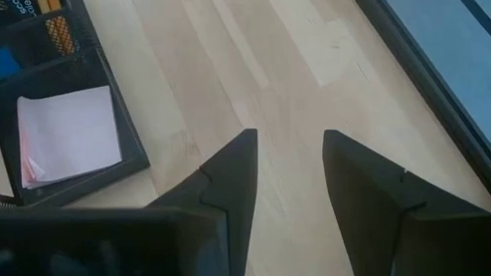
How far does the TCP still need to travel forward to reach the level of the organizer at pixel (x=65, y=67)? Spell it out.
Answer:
one hundred sixty millimetres
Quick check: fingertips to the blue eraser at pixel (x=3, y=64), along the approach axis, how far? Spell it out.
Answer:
one hundred sixty-seven millimetres
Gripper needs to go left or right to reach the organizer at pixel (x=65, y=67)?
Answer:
left
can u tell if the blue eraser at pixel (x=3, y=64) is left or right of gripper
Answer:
left
